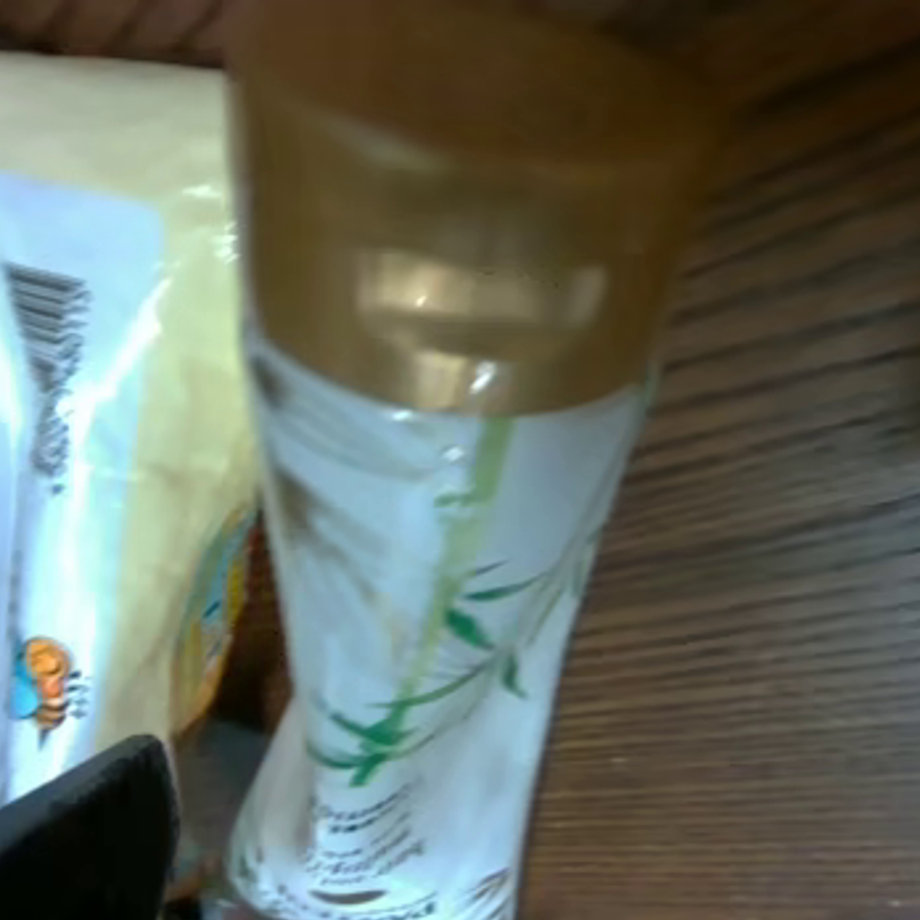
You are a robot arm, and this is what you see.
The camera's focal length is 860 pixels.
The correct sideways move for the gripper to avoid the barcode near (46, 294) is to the right.
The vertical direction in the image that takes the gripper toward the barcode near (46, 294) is up.
